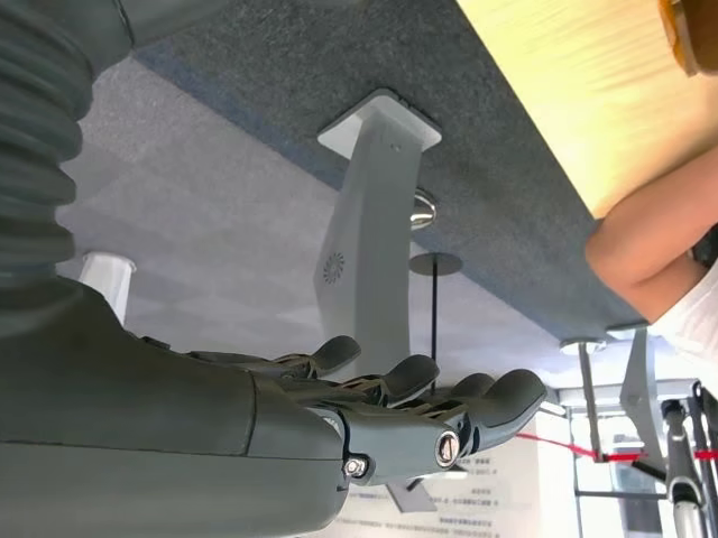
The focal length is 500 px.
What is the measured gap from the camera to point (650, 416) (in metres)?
2.644

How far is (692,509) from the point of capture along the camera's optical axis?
4.553 ft

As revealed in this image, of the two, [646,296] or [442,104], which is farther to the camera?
[442,104]

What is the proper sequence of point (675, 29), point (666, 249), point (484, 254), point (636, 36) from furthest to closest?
point (484, 254) > point (666, 249) > point (636, 36) > point (675, 29)

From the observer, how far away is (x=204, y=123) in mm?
1549

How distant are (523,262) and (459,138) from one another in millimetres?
922

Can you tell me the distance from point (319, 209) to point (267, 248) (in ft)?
1.395

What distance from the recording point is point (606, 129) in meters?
0.422

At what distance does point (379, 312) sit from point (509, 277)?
132.2cm

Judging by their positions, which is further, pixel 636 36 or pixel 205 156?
pixel 205 156

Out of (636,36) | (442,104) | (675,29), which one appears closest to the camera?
(675,29)

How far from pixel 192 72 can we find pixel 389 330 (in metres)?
0.861

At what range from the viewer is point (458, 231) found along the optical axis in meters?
2.030

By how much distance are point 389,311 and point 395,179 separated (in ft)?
1.221

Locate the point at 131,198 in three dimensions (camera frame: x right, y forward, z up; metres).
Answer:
(-0.852, 1.953, 0.265)

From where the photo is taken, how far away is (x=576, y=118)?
0.415 metres

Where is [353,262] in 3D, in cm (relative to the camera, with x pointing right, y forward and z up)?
(-1.0, 125.5, 1.6)

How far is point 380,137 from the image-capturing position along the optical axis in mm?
1383

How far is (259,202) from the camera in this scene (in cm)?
192.1

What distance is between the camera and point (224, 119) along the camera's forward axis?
152.1 cm

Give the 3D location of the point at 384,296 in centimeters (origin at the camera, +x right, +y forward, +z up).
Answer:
(6.7, 128.6, -7.0)

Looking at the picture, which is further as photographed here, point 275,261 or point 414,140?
point 275,261

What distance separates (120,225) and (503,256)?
1.632 metres
